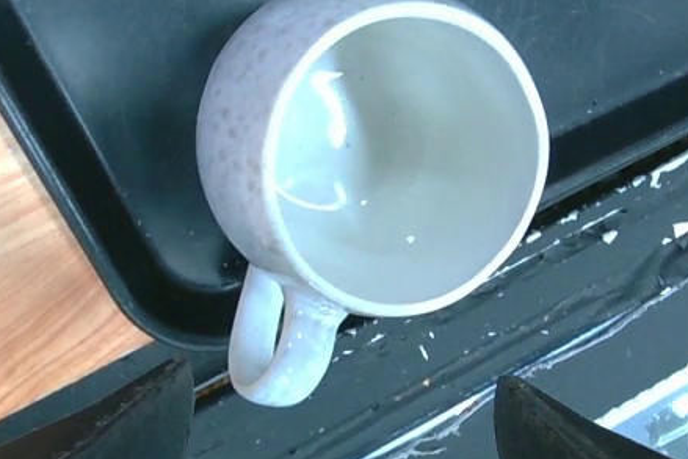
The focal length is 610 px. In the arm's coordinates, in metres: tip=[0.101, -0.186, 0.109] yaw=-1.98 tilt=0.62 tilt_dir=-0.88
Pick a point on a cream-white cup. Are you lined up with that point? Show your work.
Cream-white cup: pixel (373, 137)
Where the gripper would land if it went straight down: (315, 346)
Error right in the image ≈ 0.038 m
Error up in the image ≈ 0.053 m
Image right, in the arm's axes = (cos(yaw), sin(yaw)) = (cos(-1.98), sin(-1.98)) = (-0.398, -0.917)
Image up, in the arm's axes = (-sin(yaw), cos(yaw)) = (0.917, -0.398)
Move = error right × image right + error up × image up = 0.038 × (-0.398, -0.917) + 0.053 × (0.917, -0.398) = (0.033, -0.056) m
New position = tip + move = (0.101, -0.186) + (0.033, -0.056) = (0.134, -0.242) m
Distance to move = √(0.033² + (-0.056)²) = 0.065 m
Lined up (within 0.02 m)? 0.065 ≥ 0.02, so no
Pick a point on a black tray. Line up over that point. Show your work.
Black tray: pixel (649, 30)
Where the gripper would land if it went straight down: (315, 346)
Error right in the image ≈ 0.162 m
Error up in the image ≈ 0.096 m
Image right, in the arm's axes = (cos(yaw), sin(yaw)) = (cos(-1.98), sin(-1.98)) = (-0.398, -0.917)
Image up, in the arm's axes = (-sin(yaw), cos(yaw)) = (0.917, -0.398)
Move = error right × image right + error up × image up = 0.162 × (-0.398, -0.917) + 0.096 × (0.917, -0.398) = (0.024, -0.187) m
New position = tip + move = (0.101, -0.186) + (0.024, -0.187) = (0.125, -0.373) m
Distance to move = √(0.024² + (-0.187)²) = 0.189 m
Lined up already (within 0.02 m)? 0.189 ≥ 0.02, so no
